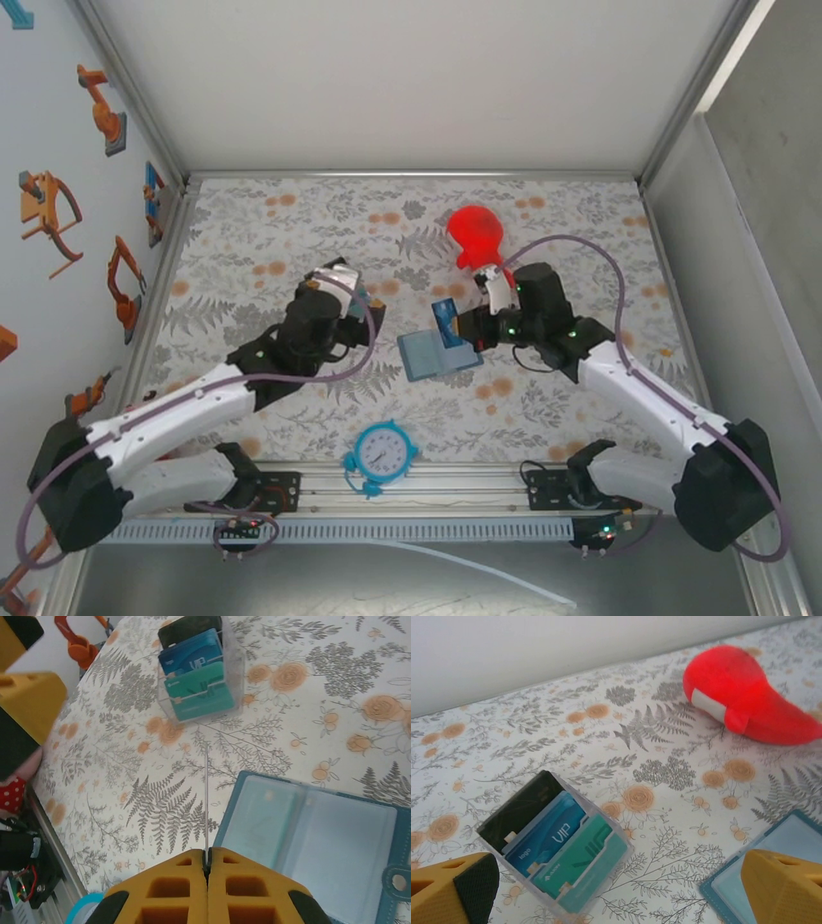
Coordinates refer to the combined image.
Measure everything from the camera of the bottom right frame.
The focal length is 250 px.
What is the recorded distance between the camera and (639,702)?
0.458 m

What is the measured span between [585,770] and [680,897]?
0.205 metres

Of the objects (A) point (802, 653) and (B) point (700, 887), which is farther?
(A) point (802, 653)

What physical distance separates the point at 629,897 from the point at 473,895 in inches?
8.43

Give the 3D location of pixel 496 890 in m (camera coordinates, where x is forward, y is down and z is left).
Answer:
(0.094, 0.045, 0.044)

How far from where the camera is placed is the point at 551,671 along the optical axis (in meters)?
0.571

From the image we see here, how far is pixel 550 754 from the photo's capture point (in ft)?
1.308

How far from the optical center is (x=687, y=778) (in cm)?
34.8

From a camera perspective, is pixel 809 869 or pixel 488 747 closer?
pixel 809 869

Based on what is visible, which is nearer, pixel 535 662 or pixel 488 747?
pixel 488 747

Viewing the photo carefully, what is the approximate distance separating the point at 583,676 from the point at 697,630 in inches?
12.34

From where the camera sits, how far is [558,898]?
0.240 metres

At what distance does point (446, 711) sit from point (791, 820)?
60.0 centimetres

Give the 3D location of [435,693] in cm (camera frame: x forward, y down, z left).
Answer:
(52.7, -16.2, 37.6)

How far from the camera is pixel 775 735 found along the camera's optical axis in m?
0.337

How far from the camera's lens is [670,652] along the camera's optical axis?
559 mm

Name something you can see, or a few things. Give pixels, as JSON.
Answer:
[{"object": "clear box", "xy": [556, 844]}]

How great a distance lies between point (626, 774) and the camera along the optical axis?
36.1 cm
